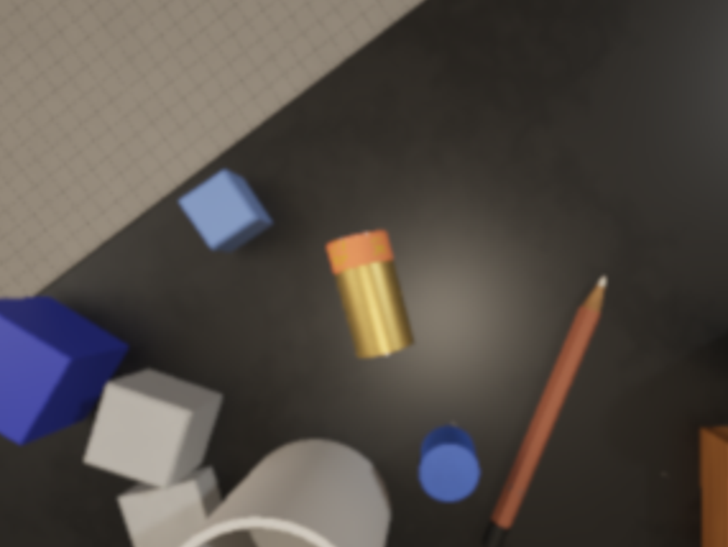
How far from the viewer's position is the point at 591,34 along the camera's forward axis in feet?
0.81

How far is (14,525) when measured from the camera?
280mm

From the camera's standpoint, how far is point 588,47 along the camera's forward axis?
246 mm

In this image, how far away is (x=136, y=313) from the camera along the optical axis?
0.894ft

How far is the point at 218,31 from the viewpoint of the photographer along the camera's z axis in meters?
1.22

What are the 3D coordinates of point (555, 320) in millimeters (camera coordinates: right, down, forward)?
(90, 23, 246)

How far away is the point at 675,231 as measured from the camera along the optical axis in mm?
239

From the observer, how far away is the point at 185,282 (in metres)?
0.27

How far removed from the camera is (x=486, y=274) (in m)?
0.25
